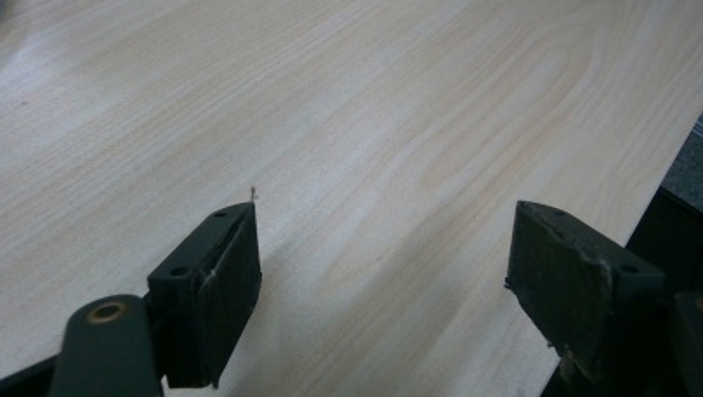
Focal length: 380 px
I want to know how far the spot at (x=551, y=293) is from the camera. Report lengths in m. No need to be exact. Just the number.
0.08
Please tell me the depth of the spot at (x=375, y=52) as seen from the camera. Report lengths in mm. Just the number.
157
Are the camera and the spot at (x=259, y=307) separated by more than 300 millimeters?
no
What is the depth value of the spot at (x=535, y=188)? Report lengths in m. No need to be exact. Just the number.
0.14
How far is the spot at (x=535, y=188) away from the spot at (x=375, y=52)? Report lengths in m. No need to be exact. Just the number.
0.08
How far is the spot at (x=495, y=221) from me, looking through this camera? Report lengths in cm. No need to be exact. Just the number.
13
